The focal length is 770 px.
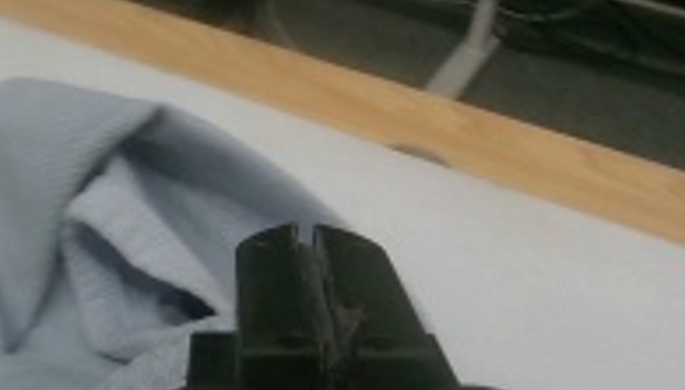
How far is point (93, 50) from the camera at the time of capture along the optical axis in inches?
18.08

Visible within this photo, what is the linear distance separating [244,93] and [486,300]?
218 millimetres

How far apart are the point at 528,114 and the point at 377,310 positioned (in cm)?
162.7

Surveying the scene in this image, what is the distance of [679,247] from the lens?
38.8 centimetres

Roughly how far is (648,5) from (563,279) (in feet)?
6.182

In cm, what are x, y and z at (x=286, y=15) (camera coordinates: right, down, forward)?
(-14.2, -42.8, 187.3)

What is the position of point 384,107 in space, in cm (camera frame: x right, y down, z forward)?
(2.4, -5.4, 49.0)

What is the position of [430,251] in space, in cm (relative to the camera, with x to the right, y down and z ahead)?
(3.9, 2.6, 36.0)

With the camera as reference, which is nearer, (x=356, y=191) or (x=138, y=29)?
(x=356, y=191)

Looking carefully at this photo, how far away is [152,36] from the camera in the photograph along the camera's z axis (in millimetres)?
521

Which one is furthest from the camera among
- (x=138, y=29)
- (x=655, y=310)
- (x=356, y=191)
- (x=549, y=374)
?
(x=138, y=29)

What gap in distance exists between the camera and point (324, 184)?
0.388 m

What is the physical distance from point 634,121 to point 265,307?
1.719 m

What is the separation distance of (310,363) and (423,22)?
1893 mm

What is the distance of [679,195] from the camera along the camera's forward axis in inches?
17.95

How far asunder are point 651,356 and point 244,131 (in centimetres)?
22.1

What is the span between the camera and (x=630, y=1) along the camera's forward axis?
2.054 meters

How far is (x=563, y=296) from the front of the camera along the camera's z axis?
1.147 ft

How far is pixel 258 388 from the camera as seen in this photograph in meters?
0.076

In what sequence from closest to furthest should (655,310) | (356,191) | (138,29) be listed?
(655,310) → (356,191) → (138,29)

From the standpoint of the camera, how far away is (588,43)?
190.9cm

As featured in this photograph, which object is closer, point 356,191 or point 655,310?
point 655,310
